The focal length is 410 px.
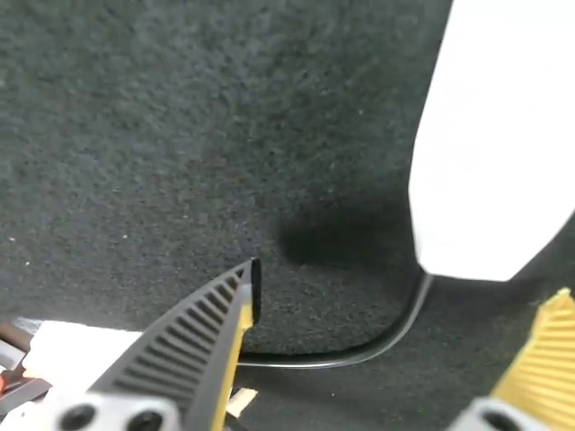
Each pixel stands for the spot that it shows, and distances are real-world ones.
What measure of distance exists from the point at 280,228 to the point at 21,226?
0.096m

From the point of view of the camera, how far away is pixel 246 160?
0.106 m

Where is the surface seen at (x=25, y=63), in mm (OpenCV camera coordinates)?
(-62, -36, 100)

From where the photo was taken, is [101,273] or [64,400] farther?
[101,273]

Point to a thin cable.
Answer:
(360, 351)

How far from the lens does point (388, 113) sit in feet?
0.294

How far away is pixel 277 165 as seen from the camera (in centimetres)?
10.5

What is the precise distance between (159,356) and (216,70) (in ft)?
0.207

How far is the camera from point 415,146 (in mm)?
93

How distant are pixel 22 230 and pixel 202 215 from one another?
0.073 metres

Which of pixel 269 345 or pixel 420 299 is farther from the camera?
pixel 269 345

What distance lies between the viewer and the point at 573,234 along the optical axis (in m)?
0.102

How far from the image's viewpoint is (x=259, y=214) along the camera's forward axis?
0.119 m

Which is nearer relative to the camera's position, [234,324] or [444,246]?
[444,246]

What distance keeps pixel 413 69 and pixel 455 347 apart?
105mm

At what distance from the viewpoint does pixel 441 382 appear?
16.4 centimetres

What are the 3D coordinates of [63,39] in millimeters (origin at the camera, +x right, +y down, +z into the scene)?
(-49, -39, 93)

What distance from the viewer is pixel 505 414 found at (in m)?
0.069
